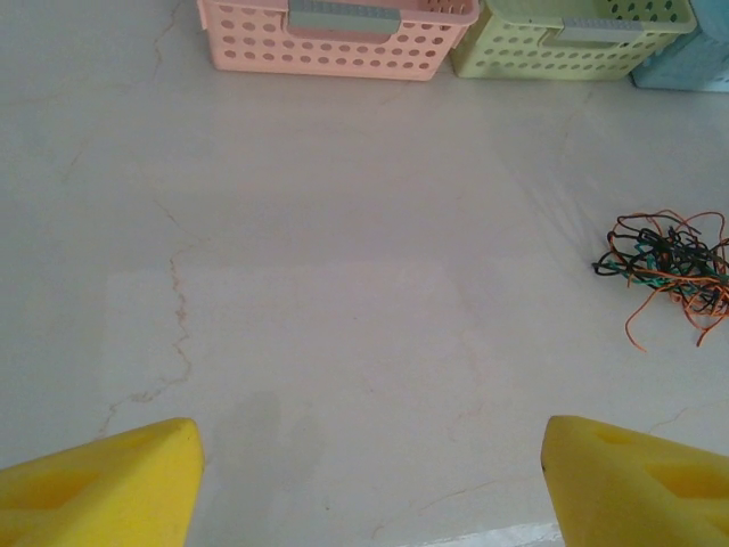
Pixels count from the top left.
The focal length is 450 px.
**Moving the pink basket near (254, 37) horizontally to reach the pale green basket near (519, 39): right or left?**
right

**To steer the gripper away from the pink basket near (254, 37), which vertical direction in the image is correct?**
down

